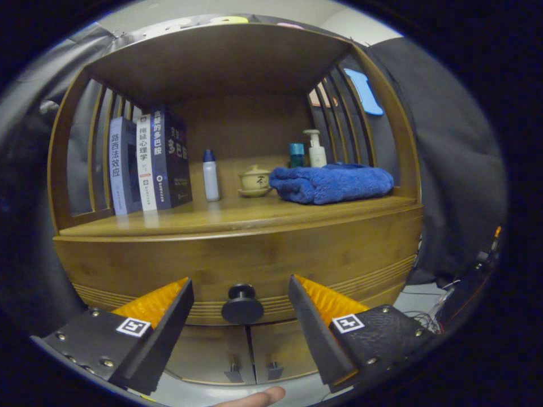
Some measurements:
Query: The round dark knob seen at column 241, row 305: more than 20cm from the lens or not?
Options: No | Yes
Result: No
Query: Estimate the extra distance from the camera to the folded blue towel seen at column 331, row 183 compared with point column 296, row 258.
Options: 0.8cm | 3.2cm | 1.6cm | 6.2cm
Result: 6.2cm
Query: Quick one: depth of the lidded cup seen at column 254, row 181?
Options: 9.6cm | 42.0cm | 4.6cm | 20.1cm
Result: 42.0cm
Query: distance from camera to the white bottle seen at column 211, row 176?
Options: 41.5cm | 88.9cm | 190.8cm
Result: 41.5cm
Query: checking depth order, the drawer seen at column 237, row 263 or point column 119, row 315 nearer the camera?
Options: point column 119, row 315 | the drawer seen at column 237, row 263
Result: point column 119, row 315
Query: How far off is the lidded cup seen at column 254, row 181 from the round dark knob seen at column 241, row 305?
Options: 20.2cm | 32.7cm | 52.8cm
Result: 32.7cm
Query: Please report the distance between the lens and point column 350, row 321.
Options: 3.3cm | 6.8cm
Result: 6.8cm
